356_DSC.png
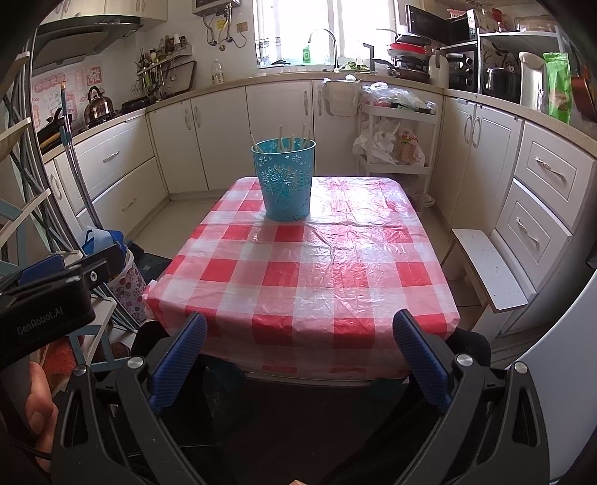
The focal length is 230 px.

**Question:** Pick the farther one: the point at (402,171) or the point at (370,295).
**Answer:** point at (402,171)

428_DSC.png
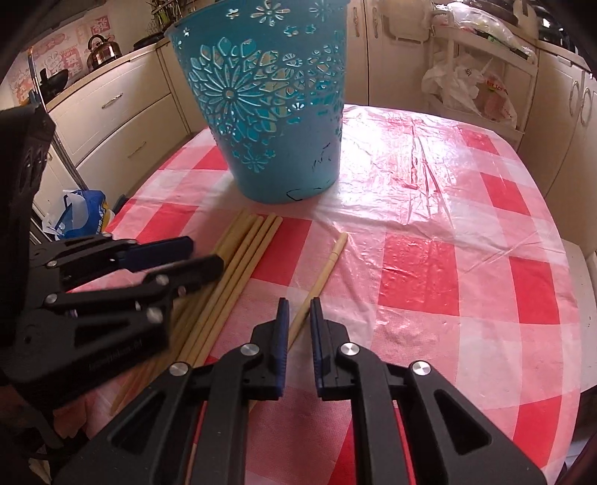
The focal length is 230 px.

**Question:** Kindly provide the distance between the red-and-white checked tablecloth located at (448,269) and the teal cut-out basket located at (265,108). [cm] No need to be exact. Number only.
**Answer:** 15

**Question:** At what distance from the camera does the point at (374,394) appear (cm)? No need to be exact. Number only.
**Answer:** 6

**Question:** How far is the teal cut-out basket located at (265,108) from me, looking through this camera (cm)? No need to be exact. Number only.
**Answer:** 12

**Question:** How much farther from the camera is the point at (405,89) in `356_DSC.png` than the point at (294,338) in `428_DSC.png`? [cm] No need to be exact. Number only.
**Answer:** 78

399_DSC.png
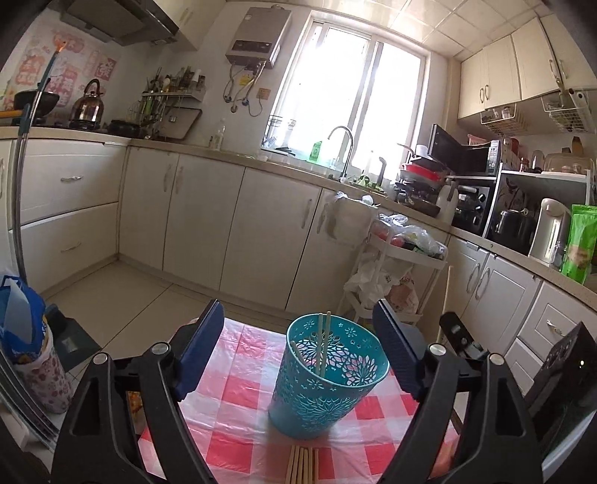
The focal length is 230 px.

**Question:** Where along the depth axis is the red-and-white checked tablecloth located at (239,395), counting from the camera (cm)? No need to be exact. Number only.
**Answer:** 29

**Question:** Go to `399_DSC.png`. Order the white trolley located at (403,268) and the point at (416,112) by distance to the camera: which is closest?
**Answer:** white trolley located at (403,268)

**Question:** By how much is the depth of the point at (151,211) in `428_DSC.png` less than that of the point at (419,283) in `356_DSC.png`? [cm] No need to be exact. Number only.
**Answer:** 13

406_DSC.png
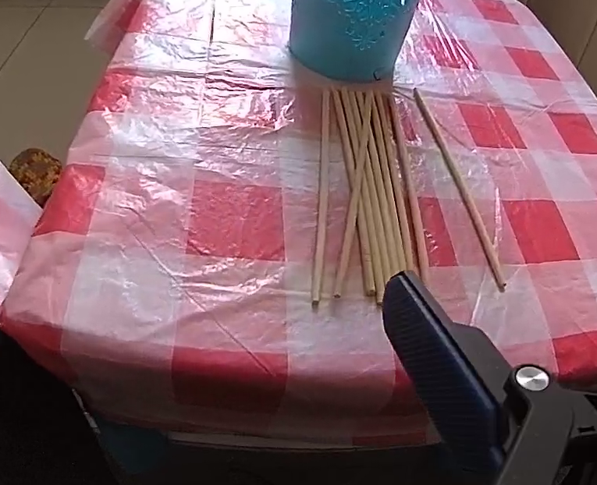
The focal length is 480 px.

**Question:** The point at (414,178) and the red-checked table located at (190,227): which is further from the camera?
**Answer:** point at (414,178)

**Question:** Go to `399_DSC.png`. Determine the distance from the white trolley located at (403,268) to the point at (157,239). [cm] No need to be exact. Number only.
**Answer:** 123

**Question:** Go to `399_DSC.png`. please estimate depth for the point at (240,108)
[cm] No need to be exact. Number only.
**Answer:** 141

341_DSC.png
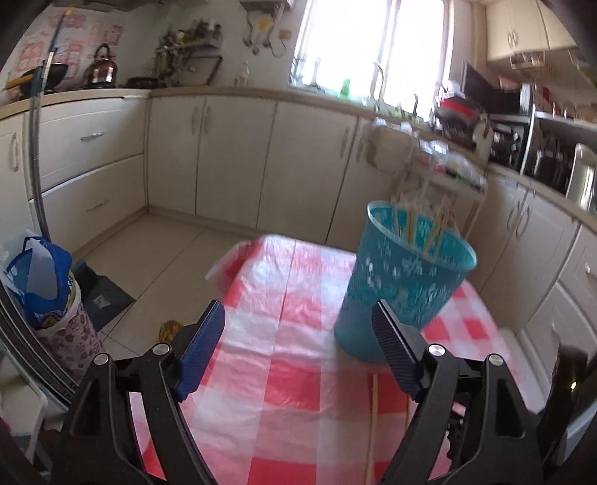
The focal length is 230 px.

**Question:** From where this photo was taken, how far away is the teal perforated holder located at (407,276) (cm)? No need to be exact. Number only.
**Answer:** 17

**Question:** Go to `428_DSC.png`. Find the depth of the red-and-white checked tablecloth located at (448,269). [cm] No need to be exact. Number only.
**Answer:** 13

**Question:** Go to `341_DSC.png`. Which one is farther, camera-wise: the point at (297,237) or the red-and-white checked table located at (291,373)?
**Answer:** point at (297,237)

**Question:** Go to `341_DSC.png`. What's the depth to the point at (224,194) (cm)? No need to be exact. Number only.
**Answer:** 113

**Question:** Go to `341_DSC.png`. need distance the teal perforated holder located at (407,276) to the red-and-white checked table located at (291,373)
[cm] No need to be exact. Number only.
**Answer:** 15

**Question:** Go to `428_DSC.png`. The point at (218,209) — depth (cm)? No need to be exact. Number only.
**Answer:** 19

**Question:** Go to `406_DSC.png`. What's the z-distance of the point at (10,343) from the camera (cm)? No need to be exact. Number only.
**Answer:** 23

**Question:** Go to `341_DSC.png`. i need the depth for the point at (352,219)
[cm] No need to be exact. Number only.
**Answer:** 111

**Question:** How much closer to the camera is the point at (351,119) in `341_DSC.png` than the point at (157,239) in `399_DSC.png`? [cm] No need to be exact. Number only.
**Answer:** 23

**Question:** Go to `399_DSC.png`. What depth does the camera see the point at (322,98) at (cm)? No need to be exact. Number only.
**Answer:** 149

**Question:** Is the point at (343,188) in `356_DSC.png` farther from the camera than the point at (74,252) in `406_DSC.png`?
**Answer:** Yes.

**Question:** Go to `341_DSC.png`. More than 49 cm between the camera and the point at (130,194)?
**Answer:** Yes.

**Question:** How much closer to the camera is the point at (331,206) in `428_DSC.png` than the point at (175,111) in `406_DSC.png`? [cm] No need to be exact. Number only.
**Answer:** 15

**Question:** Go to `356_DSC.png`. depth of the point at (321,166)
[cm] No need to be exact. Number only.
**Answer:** 130

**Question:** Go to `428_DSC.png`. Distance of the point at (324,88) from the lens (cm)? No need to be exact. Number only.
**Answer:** 12

